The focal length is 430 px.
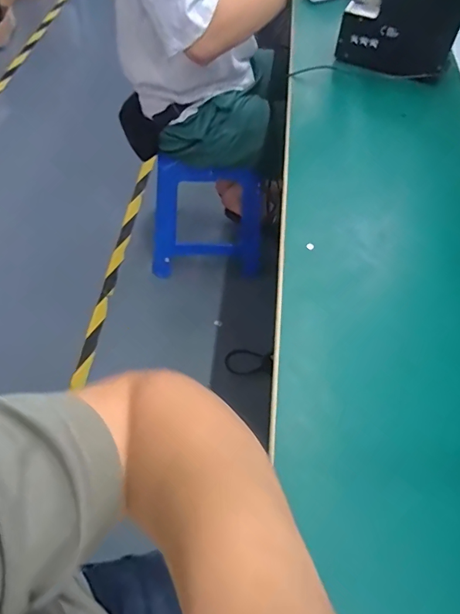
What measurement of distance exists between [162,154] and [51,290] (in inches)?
38.26

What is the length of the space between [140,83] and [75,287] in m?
1.137

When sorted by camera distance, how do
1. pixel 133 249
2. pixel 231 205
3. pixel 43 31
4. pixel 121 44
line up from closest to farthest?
pixel 121 44 → pixel 231 205 → pixel 133 249 → pixel 43 31

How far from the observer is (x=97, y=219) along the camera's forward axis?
1.910 m

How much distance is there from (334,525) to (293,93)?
0.684 metres

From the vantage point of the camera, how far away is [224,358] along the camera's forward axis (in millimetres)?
1280

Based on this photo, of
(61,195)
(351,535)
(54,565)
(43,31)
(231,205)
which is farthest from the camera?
(43,31)

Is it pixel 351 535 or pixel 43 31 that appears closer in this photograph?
pixel 351 535

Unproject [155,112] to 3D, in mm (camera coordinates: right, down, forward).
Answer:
(-167, -437, 964)

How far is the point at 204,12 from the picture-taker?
0.659 m

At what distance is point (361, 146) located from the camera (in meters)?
0.710

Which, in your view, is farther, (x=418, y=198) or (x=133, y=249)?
(x=133, y=249)

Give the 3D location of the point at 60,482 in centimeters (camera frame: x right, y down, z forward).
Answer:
(-8.5, 8.7, 22.0)

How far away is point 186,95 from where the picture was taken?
2.977 feet

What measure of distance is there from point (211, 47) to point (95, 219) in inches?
52.41

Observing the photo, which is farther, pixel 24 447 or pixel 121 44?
pixel 121 44

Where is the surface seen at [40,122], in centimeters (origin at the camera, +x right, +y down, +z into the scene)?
(-82.0, -80.1, 187.4)

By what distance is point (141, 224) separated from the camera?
1520mm

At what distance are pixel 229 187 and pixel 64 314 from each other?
97.3 centimetres

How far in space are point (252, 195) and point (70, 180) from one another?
1.052 m

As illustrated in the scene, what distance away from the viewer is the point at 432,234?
0.680 m

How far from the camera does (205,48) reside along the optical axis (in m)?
0.698

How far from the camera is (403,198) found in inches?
27.60
